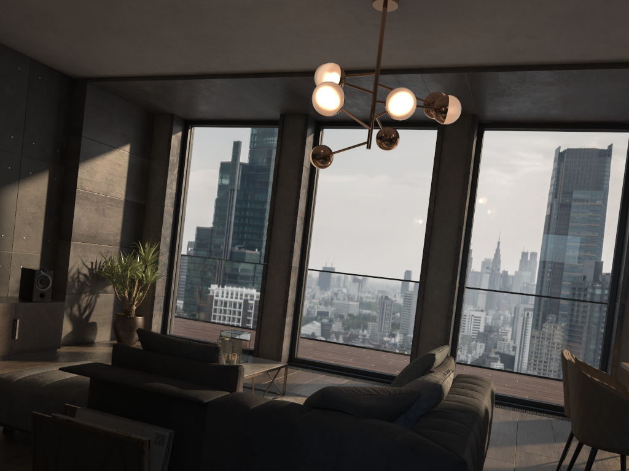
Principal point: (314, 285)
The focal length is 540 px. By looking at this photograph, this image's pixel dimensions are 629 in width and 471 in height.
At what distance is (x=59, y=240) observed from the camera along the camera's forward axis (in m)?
6.26

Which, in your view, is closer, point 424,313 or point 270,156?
point 424,313

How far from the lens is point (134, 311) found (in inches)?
262

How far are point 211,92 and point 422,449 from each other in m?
5.02

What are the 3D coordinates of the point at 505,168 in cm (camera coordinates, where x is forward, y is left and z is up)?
(586, -207, 126)

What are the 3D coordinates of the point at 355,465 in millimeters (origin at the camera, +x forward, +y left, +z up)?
(2106, -161, -700)

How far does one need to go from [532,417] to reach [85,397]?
4173 mm

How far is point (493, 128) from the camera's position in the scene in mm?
5881

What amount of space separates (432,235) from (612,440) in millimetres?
3231

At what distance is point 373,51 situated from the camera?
4.51 m

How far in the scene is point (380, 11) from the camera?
3.81 m

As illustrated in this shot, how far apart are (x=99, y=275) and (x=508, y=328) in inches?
190

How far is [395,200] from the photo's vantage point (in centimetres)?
629

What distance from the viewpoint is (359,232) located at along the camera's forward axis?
6.44 meters

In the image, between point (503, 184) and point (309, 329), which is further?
point (309, 329)

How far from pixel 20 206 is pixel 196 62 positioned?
242cm

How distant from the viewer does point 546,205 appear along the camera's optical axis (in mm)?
5706

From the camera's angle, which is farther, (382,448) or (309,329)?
(309,329)

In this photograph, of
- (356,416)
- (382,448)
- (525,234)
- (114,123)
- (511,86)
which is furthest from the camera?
(114,123)

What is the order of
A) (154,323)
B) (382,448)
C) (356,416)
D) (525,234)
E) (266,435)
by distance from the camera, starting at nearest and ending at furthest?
(382,448)
(266,435)
(356,416)
(525,234)
(154,323)

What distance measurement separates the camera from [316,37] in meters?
4.36

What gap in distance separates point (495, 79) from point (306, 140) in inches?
94.0

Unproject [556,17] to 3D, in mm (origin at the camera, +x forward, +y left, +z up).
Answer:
(3620, -1613, 1789)
